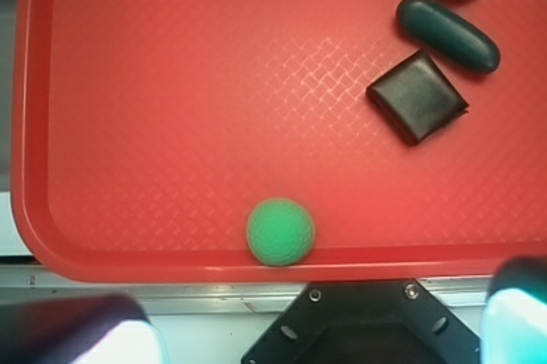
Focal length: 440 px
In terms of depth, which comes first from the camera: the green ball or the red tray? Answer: the green ball
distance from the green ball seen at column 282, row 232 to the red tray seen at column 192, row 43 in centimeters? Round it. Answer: 14cm
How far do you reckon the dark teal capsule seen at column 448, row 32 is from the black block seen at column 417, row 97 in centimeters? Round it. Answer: 5cm
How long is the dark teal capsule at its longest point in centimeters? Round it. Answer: 7cm
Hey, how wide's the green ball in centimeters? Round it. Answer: 4cm
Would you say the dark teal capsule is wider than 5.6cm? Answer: nope
